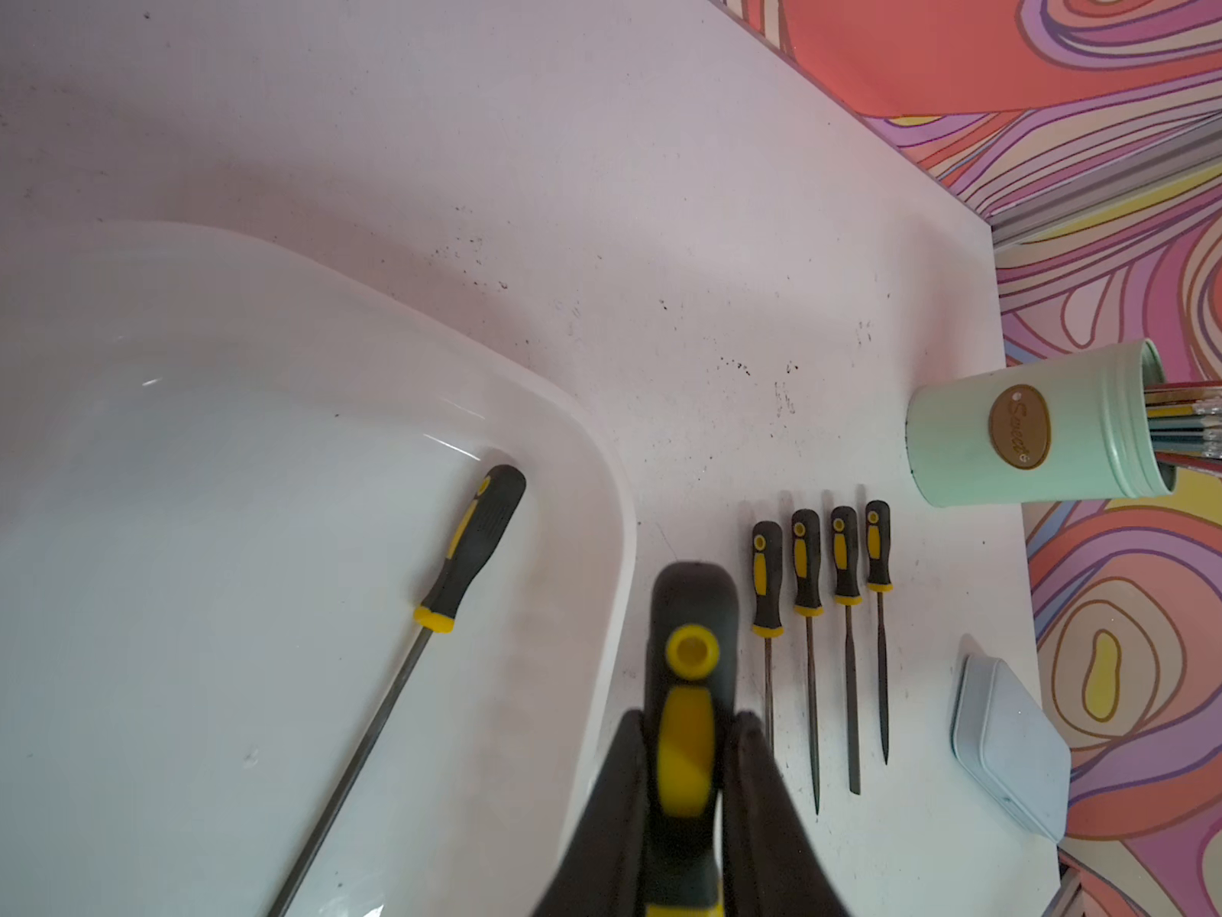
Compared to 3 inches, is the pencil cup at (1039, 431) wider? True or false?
true
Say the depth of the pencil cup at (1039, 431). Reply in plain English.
14.4 inches from the camera.
